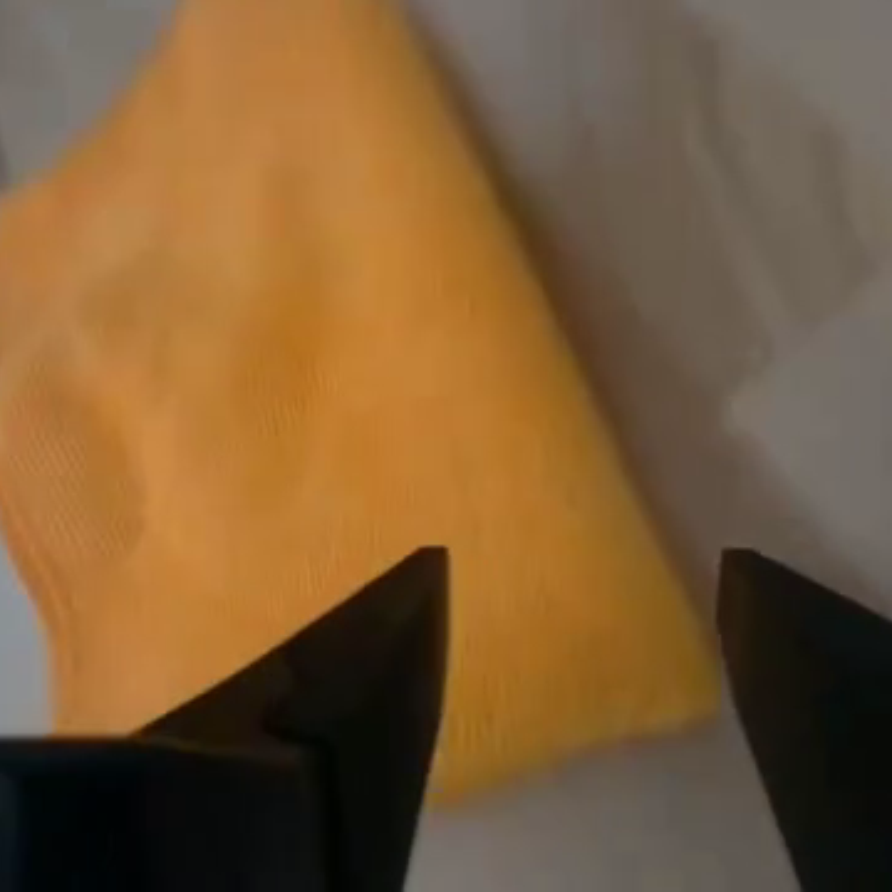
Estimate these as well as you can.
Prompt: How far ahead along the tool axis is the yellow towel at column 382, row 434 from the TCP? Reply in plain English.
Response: Approximately 6.0 centimeters.

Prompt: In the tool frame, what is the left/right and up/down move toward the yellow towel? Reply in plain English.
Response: It needs 4.0 centimeters to the left and 0.3 centimeters up.

